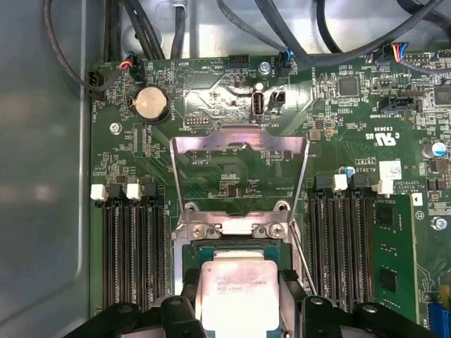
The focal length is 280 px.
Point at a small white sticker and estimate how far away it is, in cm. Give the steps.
Pixel: (390, 170)
Edge pixels: (379, 170), (401, 170)
Apparent size = 401 - 379 = 22 px
True size: about 1.3 cm
Depth = focal length * true size / apparent size = 280 * 1.3 / 22 = 16.5 cm
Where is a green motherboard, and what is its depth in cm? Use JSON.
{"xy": [332, 105], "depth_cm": 17.2}
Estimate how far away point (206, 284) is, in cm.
15.1
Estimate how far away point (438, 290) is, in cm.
16.2
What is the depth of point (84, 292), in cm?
16.5
